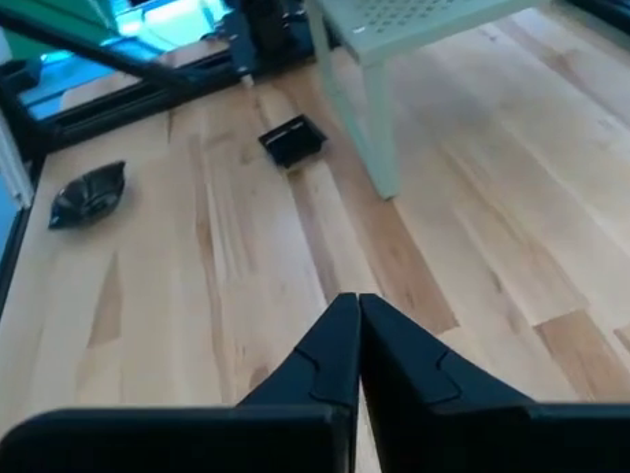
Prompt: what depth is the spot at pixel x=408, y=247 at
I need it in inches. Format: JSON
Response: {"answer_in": 14.7}

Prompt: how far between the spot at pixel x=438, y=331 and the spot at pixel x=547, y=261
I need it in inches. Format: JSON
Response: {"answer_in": 4.0}

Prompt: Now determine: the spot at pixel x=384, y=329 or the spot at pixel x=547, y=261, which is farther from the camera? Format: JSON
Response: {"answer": "spot at pixel x=547, y=261"}

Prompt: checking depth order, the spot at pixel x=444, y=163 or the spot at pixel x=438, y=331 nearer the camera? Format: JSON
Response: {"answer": "spot at pixel x=438, y=331"}

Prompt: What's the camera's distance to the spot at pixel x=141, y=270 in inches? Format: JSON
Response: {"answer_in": 17.2}

